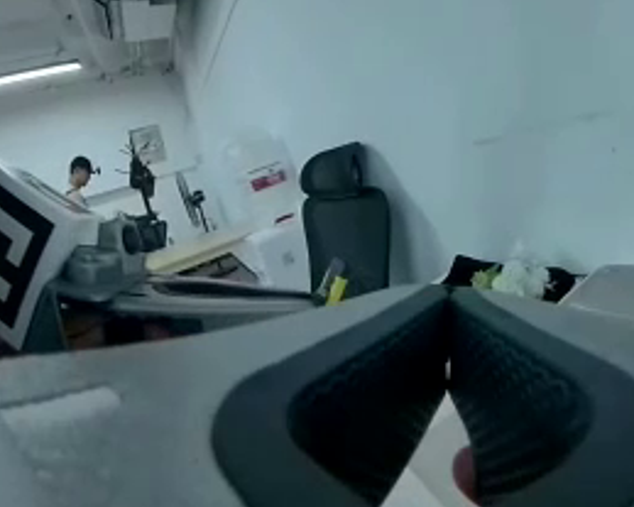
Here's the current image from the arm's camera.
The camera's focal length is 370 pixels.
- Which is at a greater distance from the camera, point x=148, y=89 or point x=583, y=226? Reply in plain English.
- Comparing point x=583, y=226 and point x=148, y=89, the more distant object is point x=148, y=89.
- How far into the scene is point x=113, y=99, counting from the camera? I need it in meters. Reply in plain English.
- The distance from the camera to point x=113, y=99 is 4.80 m.
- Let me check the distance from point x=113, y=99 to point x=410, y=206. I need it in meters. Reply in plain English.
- From point x=113, y=99 to point x=410, y=206 it is 5.15 m.
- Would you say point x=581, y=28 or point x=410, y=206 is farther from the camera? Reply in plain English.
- From the camera's viewpoint, the farther of point x=581, y=28 and point x=410, y=206 is point x=410, y=206.
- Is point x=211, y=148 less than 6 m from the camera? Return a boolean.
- true
